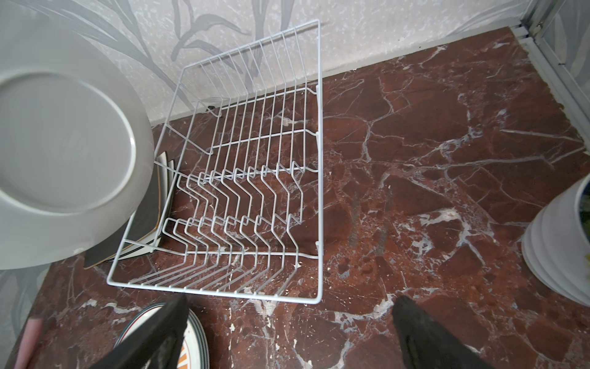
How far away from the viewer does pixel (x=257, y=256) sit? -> The depth is 0.375 m.
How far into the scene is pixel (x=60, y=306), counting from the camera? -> Close to 0.492 m.
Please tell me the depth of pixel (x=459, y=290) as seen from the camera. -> About 0.266 m from the camera.
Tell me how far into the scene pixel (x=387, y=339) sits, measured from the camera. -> About 0.271 m from the camera.
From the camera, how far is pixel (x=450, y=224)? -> Roughly 0.297 m from the viewpoint.
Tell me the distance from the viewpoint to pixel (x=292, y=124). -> The camera is 0.468 m from pixel (x=292, y=124).
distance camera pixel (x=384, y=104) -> It's about 0.409 m away.
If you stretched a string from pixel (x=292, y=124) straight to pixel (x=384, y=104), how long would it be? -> The distance is about 0.192 m.
